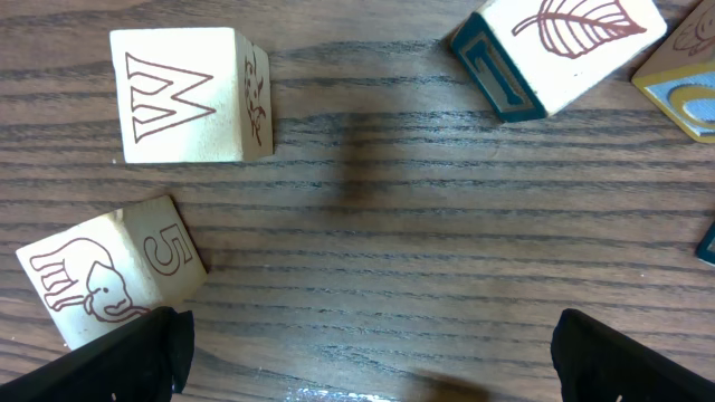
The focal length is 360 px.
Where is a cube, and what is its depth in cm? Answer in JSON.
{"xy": [190, 70], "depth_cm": 8.2}
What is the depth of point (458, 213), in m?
0.117
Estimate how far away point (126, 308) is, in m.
0.093
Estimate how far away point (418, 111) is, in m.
0.112
